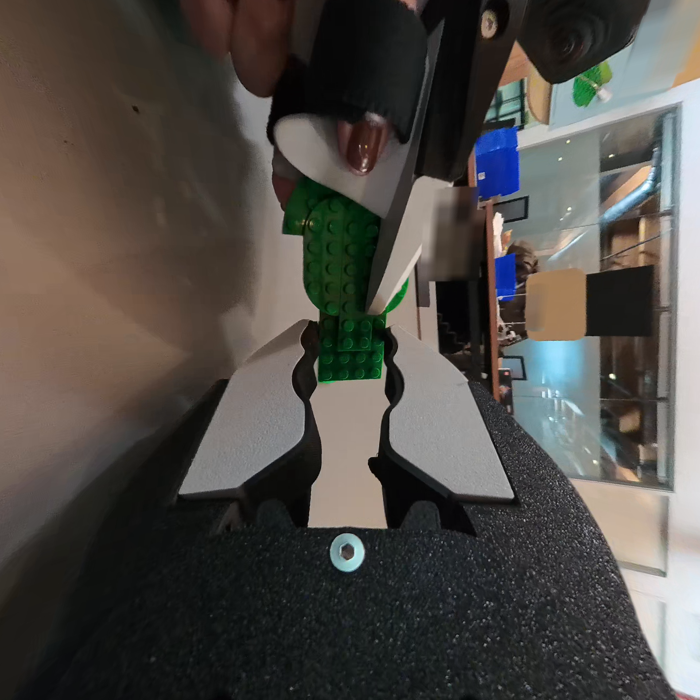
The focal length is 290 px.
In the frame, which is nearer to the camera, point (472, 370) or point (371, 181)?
point (371, 181)

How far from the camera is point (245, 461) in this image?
0.224 feet

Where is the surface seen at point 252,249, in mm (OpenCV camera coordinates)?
(-46, -47, 139)

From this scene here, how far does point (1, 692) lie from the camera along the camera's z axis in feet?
0.21

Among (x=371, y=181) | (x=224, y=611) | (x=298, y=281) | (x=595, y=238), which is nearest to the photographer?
(x=224, y=611)

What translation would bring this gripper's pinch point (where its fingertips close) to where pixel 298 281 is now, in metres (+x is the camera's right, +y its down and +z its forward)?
(-0.031, -0.030, 0.029)

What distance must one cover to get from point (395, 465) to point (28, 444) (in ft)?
0.29

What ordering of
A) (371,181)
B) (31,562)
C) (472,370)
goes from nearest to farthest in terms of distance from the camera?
(31,562), (371,181), (472,370)

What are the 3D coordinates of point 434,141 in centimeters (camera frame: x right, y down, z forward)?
(2.6, -6.5, 9.1)

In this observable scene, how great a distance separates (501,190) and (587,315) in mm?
976

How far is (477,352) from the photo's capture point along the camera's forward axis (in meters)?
1.59

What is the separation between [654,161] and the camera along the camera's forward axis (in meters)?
2.87

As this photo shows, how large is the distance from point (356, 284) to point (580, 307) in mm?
1643

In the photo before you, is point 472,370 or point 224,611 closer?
point 224,611

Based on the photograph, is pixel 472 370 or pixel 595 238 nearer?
pixel 472 370

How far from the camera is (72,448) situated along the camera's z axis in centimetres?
7.8

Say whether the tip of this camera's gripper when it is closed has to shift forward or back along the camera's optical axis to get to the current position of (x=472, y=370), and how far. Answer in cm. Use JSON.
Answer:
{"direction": "forward", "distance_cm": 147.5}

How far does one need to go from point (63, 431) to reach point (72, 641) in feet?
0.17

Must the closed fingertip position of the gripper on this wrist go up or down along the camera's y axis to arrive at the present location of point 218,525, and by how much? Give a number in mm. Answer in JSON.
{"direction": "down", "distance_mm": 44}

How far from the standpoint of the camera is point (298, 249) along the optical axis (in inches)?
6.79

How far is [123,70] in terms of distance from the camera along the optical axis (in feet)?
0.30

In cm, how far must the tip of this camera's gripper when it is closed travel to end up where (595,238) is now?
403.2

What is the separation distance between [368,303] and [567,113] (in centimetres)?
42.1

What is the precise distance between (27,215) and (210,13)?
0.261 ft

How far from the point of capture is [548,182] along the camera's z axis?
315.8 centimetres

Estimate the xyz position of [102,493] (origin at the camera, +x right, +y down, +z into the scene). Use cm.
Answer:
(-7.0, 4.1, 8.3)

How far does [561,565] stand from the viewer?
0.05 metres
